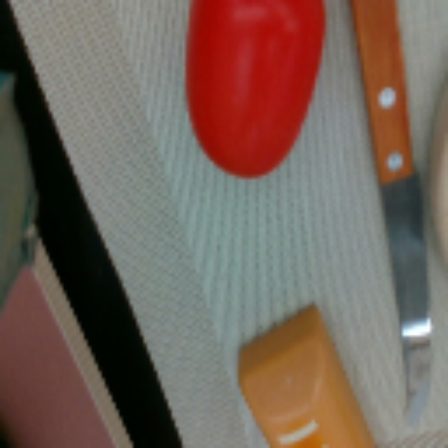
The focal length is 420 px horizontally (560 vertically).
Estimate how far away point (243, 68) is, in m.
0.152
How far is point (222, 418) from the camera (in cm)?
24.4
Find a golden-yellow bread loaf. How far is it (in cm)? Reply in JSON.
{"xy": [306, 386], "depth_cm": 21.5}
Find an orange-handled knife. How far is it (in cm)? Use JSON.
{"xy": [390, 106], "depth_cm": 18.1}
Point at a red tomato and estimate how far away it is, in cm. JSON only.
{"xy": [253, 78], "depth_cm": 15.3}
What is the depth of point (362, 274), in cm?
22.0
